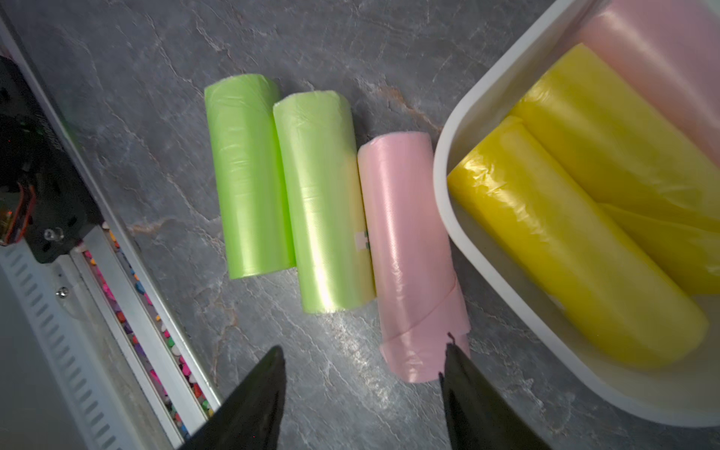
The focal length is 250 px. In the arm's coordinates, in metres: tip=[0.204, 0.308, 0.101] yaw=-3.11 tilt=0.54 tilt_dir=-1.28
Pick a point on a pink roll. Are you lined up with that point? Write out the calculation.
Pink roll: pixel (421, 302)
Going straight down, the gripper lands at: (375, 321)
Offset right in the picture: about 0.024 m
Offset up in the picture: about 0.013 m
Picture right, in the arm's axes = (cos(yaw), sin(yaw)) = (cos(-3.11), sin(-3.11)) = (-1.000, -0.032)
Picture up, in the arm's axes = (-sin(yaw), cos(yaw)) = (0.032, -1.000)
Move = offset right * picture right + offset up * picture up = 0.024 * (-1.000, -0.032) + 0.013 * (0.032, -1.000) = (-0.024, -0.014) m
New position = tip + move = (0.204, 0.308) + (-0.024, -0.014) = (0.180, 0.294) m
Distance to move = sqrt((-0.024)^2 + (-0.014)^2) = 0.028 m
Lined up (within 0.02 m)? 0.028 >= 0.02, so no
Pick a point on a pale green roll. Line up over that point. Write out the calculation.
Pale green roll: pixel (313, 119)
Going straight down, the gripper lands at: (375, 321)
Offset right in the picture: about -0.038 m
Offset up in the picture: about 0.111 m
Picture right, in the arm's axes = (cos(yaw), sin(yaw)) = (cos(-3.11), sin(-3.11)) = (-1.000, -0.032)
Picture up, in the arm's axes = (-sin(yaw), cos(yaw)) = (0.032, -1.000)
Move = offset right * picture right + offset up * picture up = -0.038 * (-1.000, -0.032) + 0.111 * (0.032, -1.000) = (0.042, -0.110) m
New position = tip + move = (0.204, 0.308) + (0.042, -0.110) = (0.246, 0.198) m
Distance to move = sqrt(0.042^2 + (-0.110)^2) = 0.118 m
Lined up to begin with (within 0.02 m)? 0.118 >= 0.02, so no
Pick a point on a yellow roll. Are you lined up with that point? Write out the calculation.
Yellow roll: pixel (623, 302)
Going straight down, the gripper lands at: (375, 321)
Offset right in the picture: about 0.117 m
Offset up in the picture: about 0.017 m
Picture right, in the arm's axes = (cos(yaw), sin(yaw)) = (cos(-3.11), sin(-3.11)) = (-1.000, -0.032)
Picture up, in the arm's axes = (-sin(yaw), cos(yaw)) = (0.032, -1.000)
Move = offset right * picture right + offset up * picture up = 0.117 * (-1.000, -0.032) + 0.017 * (0.032, -1.000) = (-0.116, -0.021) m
New position = tip + move = (0.204, 0.308) + (-0.116, -0.021) = (0.088, 0.287) m
Distance to move = sqrt((-0.116)^2 + (-0.021)^2) = 0.118 m
Lined up (within 0.02 m)? 0.118 >= 0.02, so no
